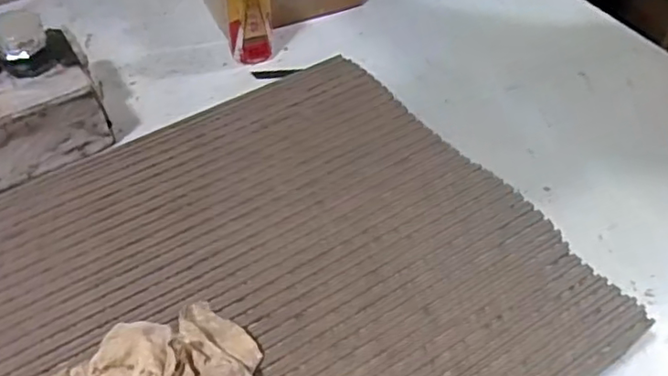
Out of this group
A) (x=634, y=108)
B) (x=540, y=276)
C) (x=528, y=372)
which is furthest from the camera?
(x=634, y=108)

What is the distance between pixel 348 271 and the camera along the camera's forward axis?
600 millimetres

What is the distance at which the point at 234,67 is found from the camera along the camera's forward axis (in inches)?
36.10

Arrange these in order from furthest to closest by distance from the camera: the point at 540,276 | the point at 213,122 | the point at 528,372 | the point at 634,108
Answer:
the point at 634,108 > the point at 213,122 > the point at 540,276 > the point at 528,372

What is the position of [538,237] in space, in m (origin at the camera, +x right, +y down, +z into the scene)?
(0.215, 0.054, 0.635)

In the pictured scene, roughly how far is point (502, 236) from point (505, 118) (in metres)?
0.285

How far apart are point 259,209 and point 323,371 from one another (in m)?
0.202

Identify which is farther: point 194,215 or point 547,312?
point 194,215

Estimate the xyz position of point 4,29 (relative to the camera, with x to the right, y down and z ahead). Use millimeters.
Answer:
(-397, -189, 704)

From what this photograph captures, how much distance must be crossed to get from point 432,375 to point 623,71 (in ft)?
2.089

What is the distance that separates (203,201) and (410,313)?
0.257 meters

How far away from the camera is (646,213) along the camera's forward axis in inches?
29.52

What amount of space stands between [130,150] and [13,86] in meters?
0.166

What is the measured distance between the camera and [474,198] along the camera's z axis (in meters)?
0.670

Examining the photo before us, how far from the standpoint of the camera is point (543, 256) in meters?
0.619

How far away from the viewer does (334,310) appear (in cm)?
57.1

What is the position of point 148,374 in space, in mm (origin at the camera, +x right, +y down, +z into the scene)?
(-150, 150, 457)

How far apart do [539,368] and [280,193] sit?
12.53 inches

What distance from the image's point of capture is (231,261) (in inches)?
23.72

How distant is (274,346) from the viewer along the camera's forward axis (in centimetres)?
54.0

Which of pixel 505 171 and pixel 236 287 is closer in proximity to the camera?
pixel 236 287

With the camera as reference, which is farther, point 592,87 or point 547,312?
point 592,87

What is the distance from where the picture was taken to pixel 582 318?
57.5 centimetres
